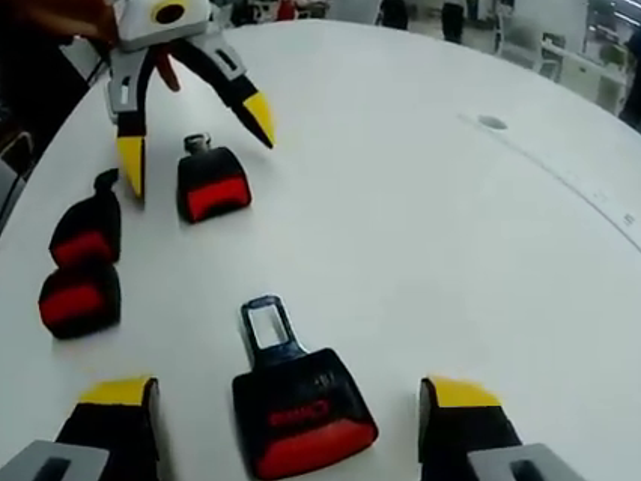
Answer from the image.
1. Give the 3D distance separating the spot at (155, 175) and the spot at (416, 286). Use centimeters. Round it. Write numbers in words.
Twenty-six centimetres.
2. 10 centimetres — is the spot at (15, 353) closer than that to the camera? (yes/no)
No.
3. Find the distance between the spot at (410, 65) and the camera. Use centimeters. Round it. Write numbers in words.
Fifty-eight centimetres.
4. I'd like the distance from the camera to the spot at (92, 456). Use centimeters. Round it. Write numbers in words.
Five centimetres.
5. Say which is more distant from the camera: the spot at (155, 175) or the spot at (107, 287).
The spot at (155, 175).
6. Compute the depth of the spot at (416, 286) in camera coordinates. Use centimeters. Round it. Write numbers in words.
Eighteen centimetres.
